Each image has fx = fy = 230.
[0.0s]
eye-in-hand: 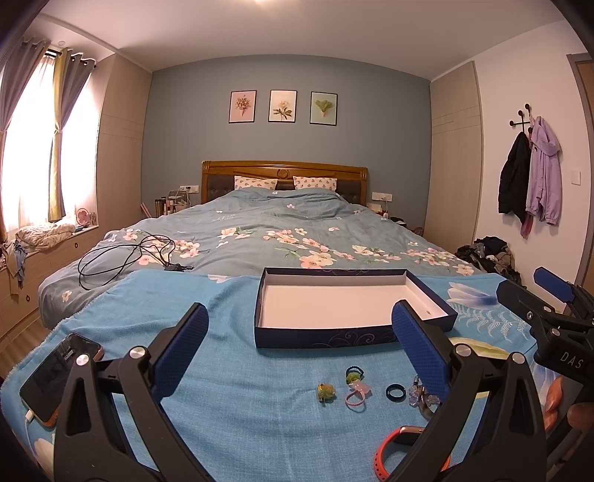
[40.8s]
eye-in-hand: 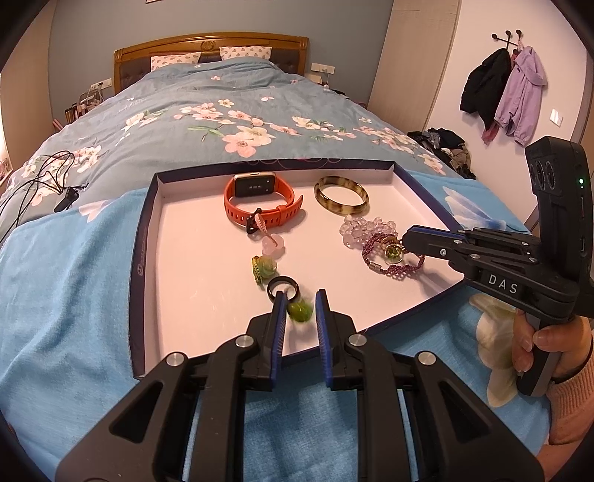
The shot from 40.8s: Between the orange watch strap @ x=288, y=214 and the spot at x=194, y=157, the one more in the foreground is the orange watch strap @ x=288, y=214.
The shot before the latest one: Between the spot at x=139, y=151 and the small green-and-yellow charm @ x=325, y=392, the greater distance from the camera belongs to the spot at x=139, y=151.
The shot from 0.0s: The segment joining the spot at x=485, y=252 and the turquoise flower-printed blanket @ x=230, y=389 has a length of 185 centimetres.
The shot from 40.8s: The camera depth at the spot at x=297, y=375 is 12 centimetres.
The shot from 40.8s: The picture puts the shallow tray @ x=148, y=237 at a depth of 15 centimetres.
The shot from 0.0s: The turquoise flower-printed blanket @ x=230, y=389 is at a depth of 18 centimetres.
